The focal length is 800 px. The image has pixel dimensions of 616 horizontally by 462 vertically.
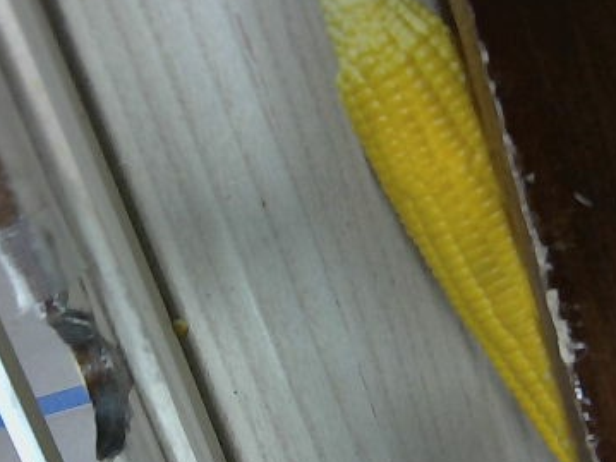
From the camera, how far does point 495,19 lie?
0.571ft

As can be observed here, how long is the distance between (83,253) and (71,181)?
0.067 ft

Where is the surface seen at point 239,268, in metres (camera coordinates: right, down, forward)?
(-0.023, 0.013, 0.265)

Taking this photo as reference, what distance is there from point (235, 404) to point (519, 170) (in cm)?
13.7

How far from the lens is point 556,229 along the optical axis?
18.0 centimetres

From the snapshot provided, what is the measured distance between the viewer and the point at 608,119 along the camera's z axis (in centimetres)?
17.8

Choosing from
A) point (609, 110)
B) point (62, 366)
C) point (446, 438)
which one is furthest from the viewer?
point (62, 366)

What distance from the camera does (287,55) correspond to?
0.26m

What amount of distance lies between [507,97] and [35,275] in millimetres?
118

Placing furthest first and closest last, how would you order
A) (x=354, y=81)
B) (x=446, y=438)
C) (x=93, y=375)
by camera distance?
(x=446, y=438)
(x=354, y=81)
(x=93, y=375)

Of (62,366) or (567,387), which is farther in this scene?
(62,366)

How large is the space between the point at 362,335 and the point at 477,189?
0.208ft

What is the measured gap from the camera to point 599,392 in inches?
7.30

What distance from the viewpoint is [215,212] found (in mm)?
262

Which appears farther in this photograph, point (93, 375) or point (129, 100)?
point (129, 100)

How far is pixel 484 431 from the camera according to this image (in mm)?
278

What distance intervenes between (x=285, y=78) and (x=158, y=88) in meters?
0.04

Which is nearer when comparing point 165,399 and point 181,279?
point 165,399

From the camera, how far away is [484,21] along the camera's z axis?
0.17 m

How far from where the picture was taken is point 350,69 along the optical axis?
9.99 inches

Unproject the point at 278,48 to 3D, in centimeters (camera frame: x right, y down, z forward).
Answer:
(-0.9, -5.7, 25.8)

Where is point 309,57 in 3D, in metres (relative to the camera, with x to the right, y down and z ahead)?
(0.000, -0.055, 0.259)

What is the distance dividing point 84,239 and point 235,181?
59 millimetres
